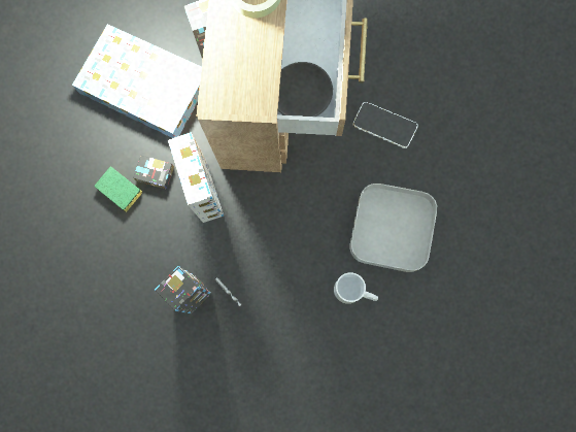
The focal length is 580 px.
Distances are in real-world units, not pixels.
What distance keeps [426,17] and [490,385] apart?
3.083 feet

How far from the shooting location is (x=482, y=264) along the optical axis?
4.738 ft

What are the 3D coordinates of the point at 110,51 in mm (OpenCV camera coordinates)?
(-471, -439, 1514)

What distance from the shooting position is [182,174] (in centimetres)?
128.0

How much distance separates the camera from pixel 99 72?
150.3cm

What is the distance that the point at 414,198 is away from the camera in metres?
1.475

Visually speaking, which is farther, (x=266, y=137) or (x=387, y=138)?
(x=387, y=138)

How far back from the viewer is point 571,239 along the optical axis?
145.3 cm

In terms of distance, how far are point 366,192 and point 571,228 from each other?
1.605 ft

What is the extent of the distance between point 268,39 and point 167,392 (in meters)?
0.855

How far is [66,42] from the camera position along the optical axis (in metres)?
1.581

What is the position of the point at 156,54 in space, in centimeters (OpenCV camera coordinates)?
(-34.7, -42.7, 151.0)

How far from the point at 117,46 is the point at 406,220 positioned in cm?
87.5

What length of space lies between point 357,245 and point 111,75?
0.775m

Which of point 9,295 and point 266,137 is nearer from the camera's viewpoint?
point 266,137

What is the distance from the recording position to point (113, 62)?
1507mm

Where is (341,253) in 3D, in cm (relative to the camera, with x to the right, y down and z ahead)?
(13.1, 9.2, 145.4)

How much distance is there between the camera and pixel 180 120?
147.8 cm

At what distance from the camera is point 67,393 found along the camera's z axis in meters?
1.395

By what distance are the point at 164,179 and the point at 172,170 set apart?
4.4 centimetres
